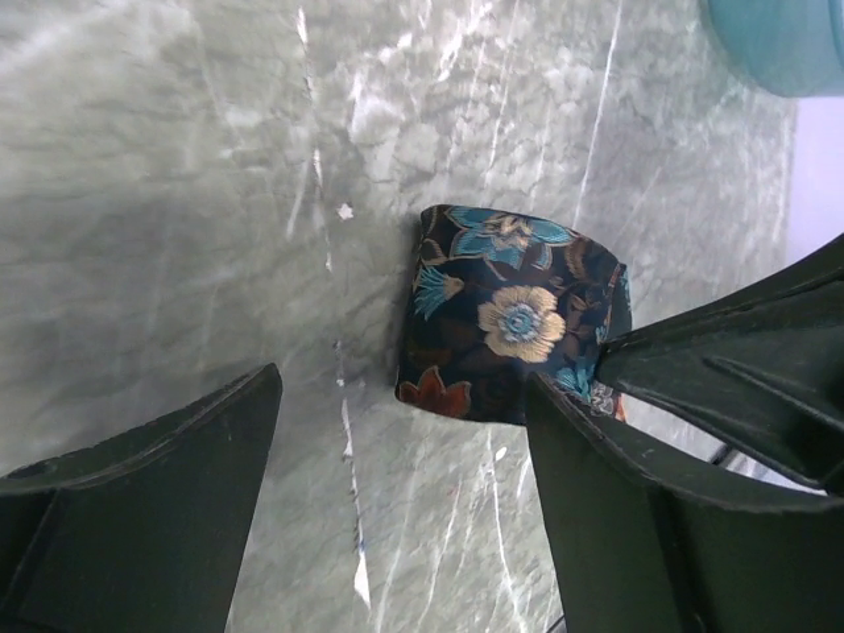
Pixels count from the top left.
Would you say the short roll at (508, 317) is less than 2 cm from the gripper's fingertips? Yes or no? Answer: No
